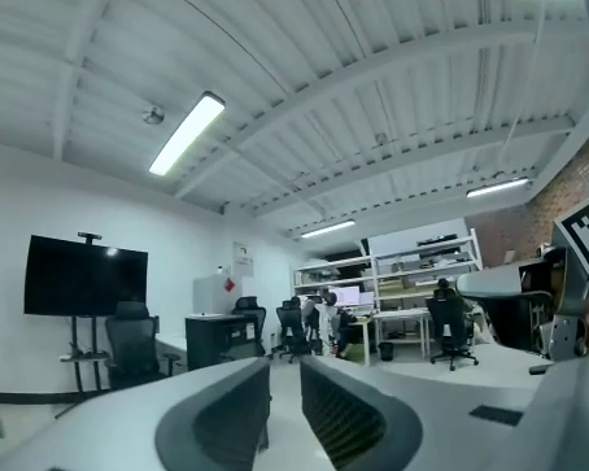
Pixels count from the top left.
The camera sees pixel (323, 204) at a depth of 6.08 m.
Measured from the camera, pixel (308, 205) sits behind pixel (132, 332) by 3.60 m.
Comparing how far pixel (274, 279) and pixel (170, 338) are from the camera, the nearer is pixel (170, 338).
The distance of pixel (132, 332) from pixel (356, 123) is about 4.74 m.
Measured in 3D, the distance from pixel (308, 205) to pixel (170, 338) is 4.63 m.
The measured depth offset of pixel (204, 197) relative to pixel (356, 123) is 1.94 m.
